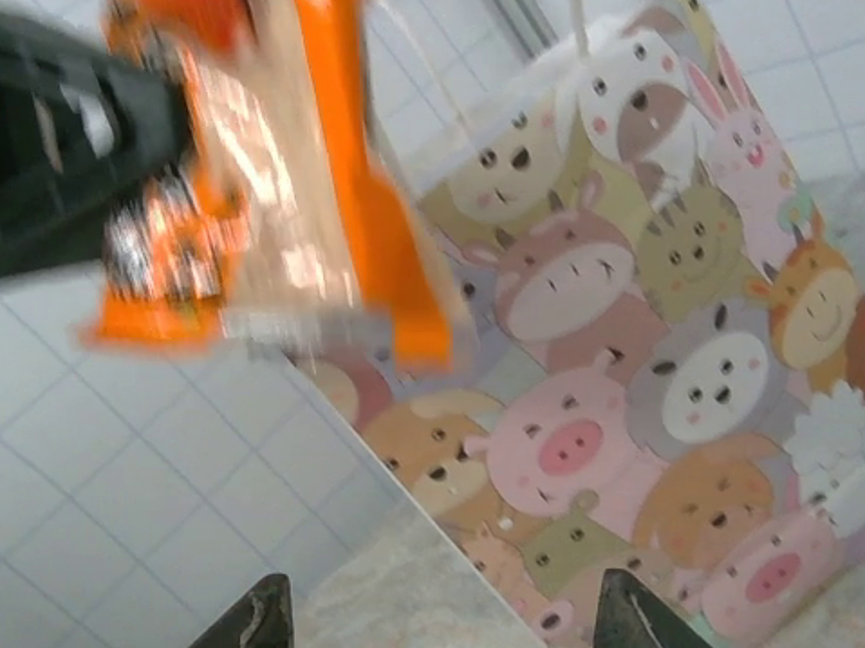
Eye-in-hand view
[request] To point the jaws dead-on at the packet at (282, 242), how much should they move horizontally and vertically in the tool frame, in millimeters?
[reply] Left: 26 mm, then up: 39 mm.
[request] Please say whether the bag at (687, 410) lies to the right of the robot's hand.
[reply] Yes.
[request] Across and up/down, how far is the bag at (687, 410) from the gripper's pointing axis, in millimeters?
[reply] Right: 96 mm, then down: 68 mm.
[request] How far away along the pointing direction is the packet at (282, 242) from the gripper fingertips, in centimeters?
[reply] 3.9 cm.
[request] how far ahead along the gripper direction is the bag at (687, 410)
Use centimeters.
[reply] 16.9 cm.
